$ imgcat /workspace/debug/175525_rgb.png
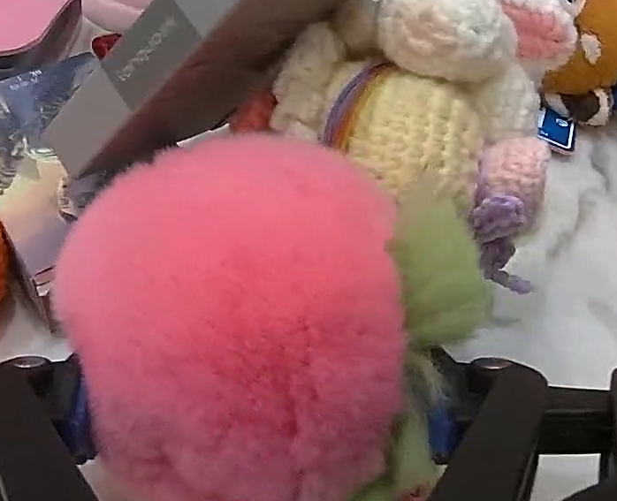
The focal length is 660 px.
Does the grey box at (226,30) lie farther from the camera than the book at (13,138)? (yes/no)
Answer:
no
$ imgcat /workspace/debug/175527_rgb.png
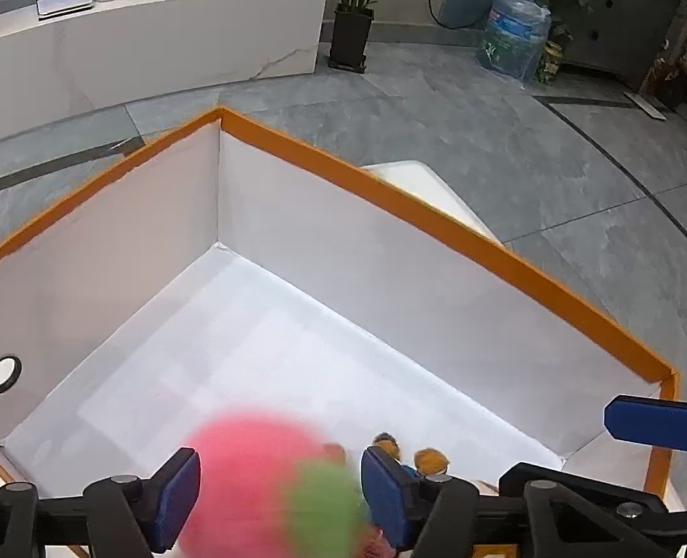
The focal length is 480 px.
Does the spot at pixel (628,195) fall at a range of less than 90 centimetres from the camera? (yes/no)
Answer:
no
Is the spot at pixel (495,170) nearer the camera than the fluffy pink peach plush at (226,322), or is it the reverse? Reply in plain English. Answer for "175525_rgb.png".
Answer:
Comparing the spot at pixel (495,170) with the fluffy pink peach plush at (226,322), the nearer to the camera is the fluffy pink peach plush at (226,322).
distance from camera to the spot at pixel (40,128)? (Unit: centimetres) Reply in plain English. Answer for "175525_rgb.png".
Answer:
The spot at pixel (40,128) sits 19.2 centimetres from the camera.
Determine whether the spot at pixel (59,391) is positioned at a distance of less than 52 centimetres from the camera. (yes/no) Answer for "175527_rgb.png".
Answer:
yes
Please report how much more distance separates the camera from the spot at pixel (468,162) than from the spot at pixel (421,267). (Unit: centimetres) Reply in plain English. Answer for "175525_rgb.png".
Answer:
Relative to the spot at pixel (421,267), the spot at pixel (468,162) is further back by 3.7 centimetres.
